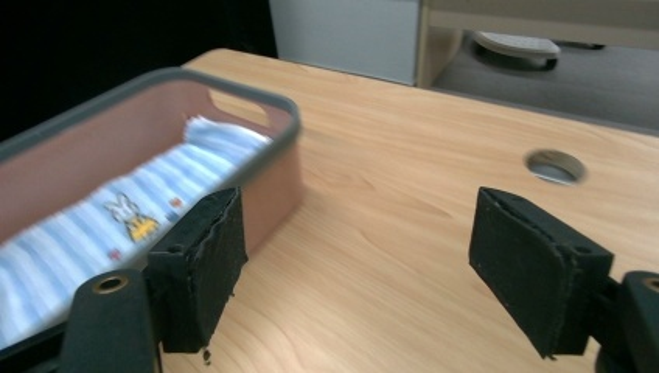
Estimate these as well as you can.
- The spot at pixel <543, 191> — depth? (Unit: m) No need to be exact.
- ~0.29m
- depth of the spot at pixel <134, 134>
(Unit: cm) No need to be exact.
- ~33cm
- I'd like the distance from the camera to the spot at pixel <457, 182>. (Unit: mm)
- ~306mm
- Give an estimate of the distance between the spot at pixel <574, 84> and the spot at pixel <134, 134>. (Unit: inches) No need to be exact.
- ~67in
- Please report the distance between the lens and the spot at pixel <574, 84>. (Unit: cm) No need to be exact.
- ~144cm
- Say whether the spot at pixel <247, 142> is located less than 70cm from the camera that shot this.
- yes
